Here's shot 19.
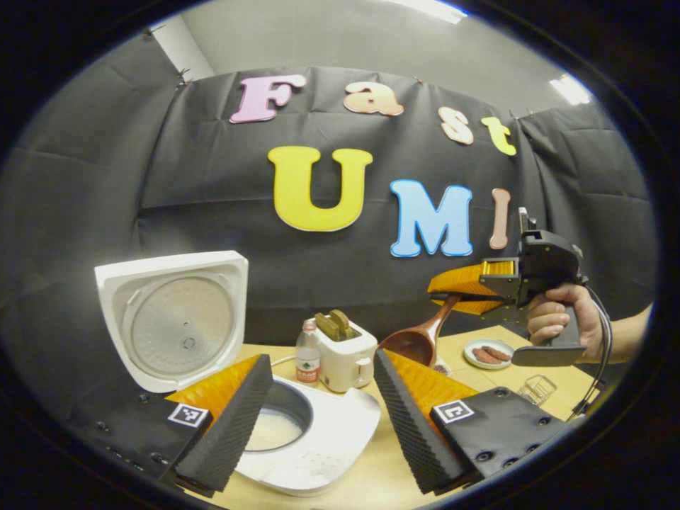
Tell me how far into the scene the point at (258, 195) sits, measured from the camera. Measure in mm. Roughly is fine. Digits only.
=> 683
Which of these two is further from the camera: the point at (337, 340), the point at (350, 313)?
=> point at (350, 313)
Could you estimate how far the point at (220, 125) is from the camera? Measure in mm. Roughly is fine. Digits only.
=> 630
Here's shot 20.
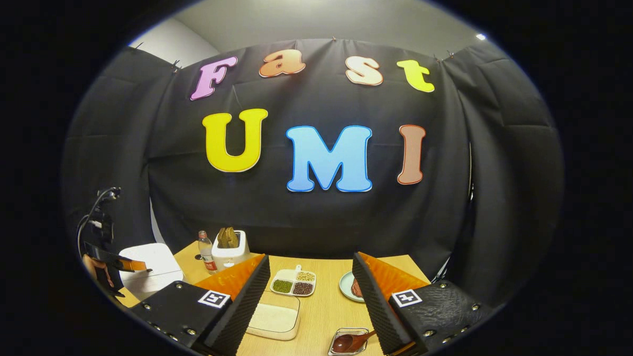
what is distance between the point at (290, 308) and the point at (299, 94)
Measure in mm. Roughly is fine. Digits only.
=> 938
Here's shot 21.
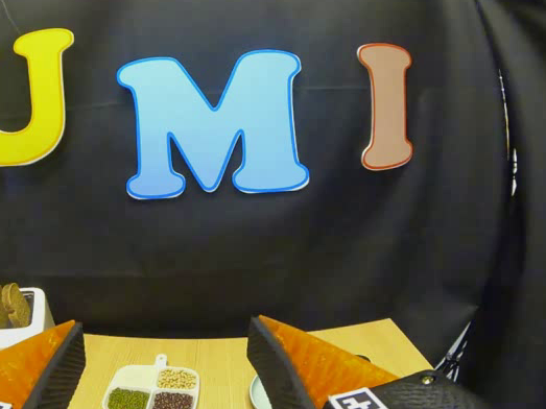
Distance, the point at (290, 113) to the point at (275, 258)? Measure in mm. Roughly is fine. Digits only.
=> 334
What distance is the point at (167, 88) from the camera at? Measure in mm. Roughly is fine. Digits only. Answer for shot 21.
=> 573
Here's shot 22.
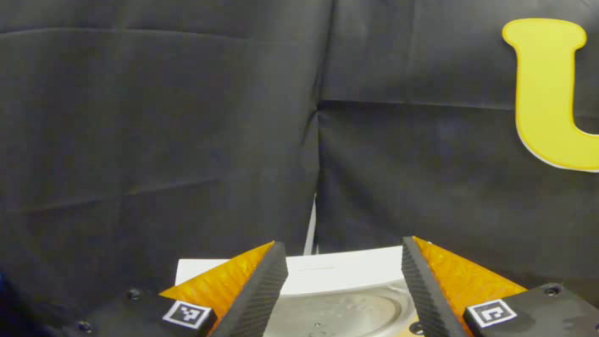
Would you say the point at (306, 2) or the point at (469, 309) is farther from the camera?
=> point at (306, 2)
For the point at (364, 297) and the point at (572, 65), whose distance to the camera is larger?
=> point at (572, 65)
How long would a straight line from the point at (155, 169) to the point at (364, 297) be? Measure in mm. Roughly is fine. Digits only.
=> 513
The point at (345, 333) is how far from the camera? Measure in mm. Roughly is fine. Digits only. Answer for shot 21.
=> 692
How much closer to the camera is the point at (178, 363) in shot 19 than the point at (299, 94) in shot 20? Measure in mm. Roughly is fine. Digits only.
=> 429
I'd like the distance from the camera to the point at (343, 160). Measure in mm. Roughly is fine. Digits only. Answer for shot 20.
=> 694
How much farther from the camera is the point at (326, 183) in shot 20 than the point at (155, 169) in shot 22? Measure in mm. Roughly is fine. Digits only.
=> 152
